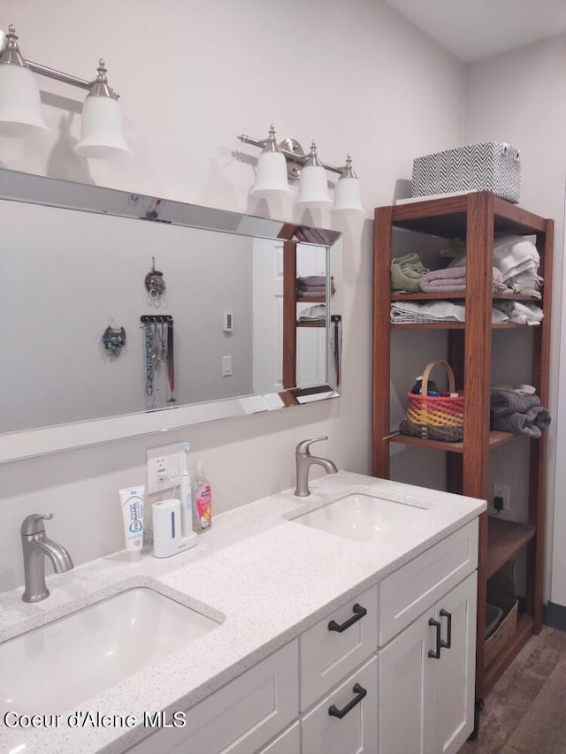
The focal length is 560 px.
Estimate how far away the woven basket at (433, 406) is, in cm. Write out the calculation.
Opposite edges: (437, 360), (437, 441)
True size ≈ 29.5 cm
Size in the image = 441 − 360 = 81 px
Depth = focal length × true size / size in the image = 560 × 29.5 / 81 = 204.0 cm
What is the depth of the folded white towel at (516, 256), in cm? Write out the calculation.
Opposite edges: (493, 258), (539, 258)
True size ≈ 18.1 cm
Size in the image = 539 − 493 = 46 px
Depth = focal length × true size / size in the image = 560 × 18.1 / 46 = 220.3 cm
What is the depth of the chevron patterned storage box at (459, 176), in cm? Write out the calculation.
Opposite edges: (411, 170), (521, 174)
True size ≈ 40.1 cm
Size in the image = √((521 − 411)² + (174 − 170)²) = 110 px
Depth = focal length × true size / size in the image = 560 × 40.1 / 110 = 204.1 cm
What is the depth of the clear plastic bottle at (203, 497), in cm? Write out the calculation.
Opposite edges: (199, 462), (201, 532)
True size ≈ 18.5 cm
Size in the image = √((201 − 199)² + (532 − 462)²) = 70 px
Depth = focal length × true size / size in the image = 560 × 18.5 / 70 = 148.0 cm
